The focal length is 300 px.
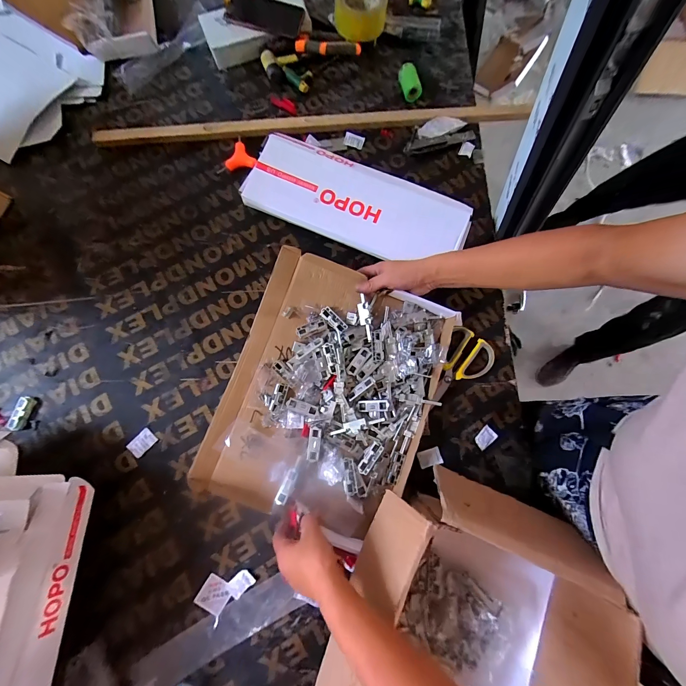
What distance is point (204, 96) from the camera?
2.167ft

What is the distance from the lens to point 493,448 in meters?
0.518

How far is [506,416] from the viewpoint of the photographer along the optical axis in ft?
1.736

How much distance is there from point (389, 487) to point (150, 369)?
1.485 feet

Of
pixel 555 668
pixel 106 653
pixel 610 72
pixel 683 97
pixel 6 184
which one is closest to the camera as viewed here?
pixel 610 72

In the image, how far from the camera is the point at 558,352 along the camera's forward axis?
4.601 ft

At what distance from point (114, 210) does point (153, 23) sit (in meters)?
0.478

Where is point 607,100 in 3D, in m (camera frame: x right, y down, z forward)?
(0.278, -0.255, 0.319)

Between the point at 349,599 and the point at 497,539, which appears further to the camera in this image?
the point at 497,539

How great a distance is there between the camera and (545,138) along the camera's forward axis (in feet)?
1.289

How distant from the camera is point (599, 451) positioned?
386 mm

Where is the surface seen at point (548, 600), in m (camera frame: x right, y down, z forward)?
(0.283, 0.354, 0.418)

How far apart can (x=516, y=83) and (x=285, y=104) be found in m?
1.692

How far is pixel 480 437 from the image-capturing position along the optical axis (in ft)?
1.702

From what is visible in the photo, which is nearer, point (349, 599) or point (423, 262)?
point (349, 599)

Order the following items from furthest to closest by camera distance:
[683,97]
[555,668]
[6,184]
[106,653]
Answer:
1. [683,97]
2. [6,184]
3. [106,653]
4. [555,668]

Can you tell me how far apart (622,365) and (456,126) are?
136.3 cm

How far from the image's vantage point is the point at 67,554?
41.1cm

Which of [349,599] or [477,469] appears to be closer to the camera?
[349,599]

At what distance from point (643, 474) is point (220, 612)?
0.556 meters

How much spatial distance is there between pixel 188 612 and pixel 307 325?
47.0cm

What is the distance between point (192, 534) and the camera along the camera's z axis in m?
0.471

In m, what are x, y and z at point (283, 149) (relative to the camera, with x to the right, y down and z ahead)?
(-0.110, -0.357, 0.559)
